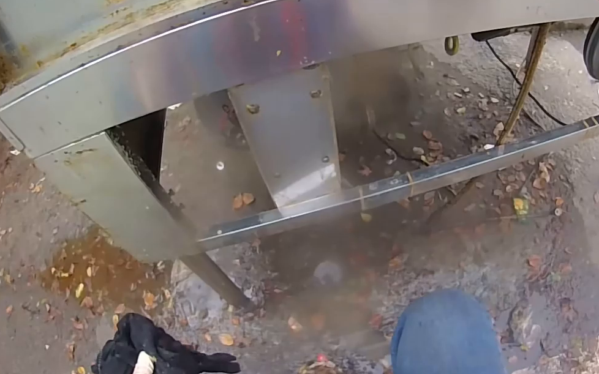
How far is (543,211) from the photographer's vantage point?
3.048 ft

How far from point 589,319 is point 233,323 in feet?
3.129

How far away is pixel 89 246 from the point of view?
1186 millimetres

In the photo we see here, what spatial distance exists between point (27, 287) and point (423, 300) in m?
1.355

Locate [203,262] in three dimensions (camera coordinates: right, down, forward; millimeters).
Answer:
(-205, 159, 762)

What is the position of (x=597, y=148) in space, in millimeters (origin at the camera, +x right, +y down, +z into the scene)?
(1017, -117, 981)

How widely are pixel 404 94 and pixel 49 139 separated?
118.5 cm

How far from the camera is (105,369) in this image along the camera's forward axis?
1.158ft

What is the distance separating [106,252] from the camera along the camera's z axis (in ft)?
3.820

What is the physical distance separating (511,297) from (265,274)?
0.663 meters

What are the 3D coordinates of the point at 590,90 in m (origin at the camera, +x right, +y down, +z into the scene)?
(1.146, -0.373, 1.120)

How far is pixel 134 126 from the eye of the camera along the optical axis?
2.485 ft

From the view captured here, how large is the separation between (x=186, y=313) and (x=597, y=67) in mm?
1154

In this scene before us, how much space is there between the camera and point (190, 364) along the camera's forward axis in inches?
15.62

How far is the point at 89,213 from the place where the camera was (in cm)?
46.7

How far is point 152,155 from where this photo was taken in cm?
76.8

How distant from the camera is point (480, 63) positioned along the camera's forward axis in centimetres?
130.7
